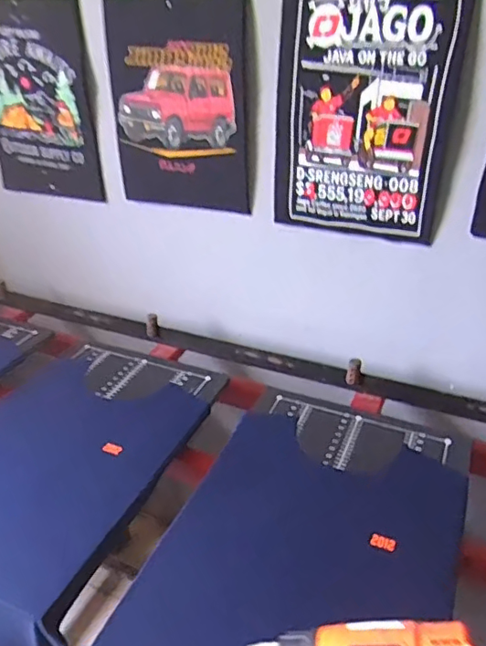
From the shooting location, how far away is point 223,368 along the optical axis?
4.328ft

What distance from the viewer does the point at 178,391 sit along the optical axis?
113.2 cm

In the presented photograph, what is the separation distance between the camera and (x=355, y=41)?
93.6cm

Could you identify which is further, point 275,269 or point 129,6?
point 275,269

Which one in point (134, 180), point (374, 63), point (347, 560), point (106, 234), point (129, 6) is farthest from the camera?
point (106, 234)

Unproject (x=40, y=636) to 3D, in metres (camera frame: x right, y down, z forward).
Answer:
(-0.274, 0.425, 0.704)

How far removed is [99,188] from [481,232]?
0.864 meters

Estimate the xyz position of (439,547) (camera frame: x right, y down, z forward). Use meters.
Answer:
(0.288, 0.331, 0.793)

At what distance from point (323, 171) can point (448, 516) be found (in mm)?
657

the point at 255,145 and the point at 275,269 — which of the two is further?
the point at 275,269

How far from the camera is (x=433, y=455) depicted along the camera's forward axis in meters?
0.971

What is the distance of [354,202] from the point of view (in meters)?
1.062

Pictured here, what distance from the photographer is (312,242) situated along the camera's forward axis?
1184mm

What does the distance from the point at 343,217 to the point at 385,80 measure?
0.825 ft

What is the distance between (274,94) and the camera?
103.0 cm

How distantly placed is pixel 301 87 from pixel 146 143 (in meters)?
0.372

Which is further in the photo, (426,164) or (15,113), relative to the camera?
(15,113)

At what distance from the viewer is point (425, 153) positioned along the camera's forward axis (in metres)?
0.970

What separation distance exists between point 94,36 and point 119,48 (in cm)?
6.7

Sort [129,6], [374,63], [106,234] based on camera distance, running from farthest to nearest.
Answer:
[106,234], [129,6], [374,63]

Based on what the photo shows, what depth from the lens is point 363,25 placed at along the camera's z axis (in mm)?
925

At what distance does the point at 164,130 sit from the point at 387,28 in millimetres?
477

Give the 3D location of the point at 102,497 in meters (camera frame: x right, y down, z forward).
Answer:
(-0.248, 0.309, 0.935)
